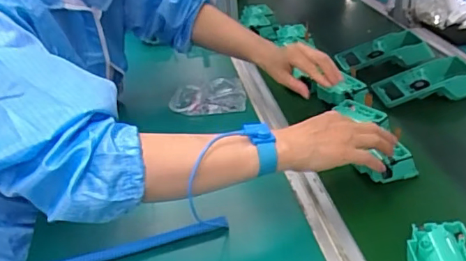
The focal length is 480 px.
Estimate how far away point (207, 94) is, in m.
0.782
